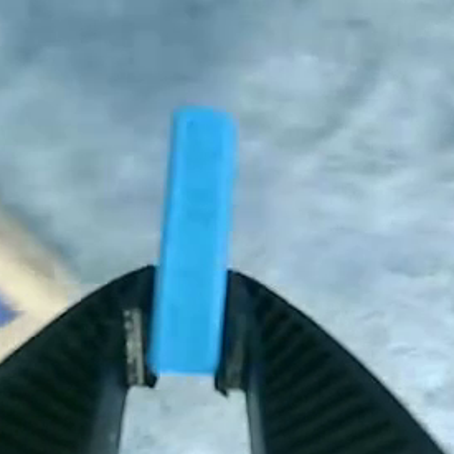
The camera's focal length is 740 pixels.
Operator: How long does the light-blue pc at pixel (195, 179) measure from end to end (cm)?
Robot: 3.8
